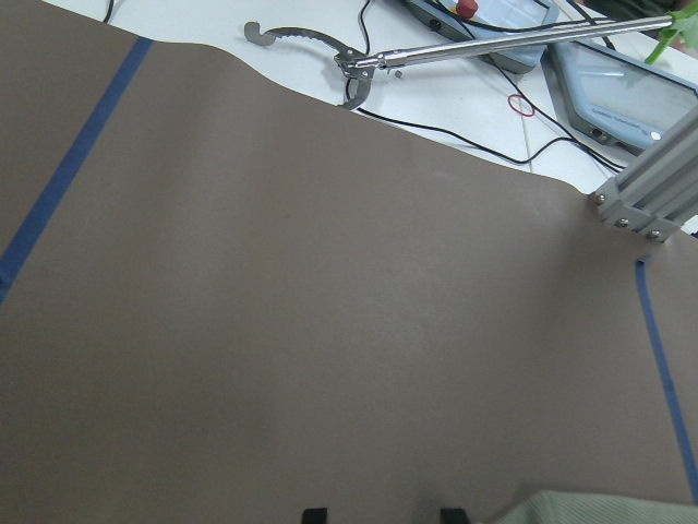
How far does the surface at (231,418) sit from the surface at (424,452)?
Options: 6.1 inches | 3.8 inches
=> 3.8 inches
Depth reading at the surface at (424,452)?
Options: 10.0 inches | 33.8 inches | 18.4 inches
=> 10.0 inches
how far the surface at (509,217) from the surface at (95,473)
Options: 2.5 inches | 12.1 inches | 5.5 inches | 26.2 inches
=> 12.1 inches
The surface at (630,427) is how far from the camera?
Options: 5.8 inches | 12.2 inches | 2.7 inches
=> 12.2 inches
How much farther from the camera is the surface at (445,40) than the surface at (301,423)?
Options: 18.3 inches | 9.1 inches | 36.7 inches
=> 18.3 inches
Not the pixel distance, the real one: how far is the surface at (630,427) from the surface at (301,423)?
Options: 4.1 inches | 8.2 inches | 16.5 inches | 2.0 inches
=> 8.2 inches
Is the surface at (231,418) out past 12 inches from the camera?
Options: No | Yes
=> No
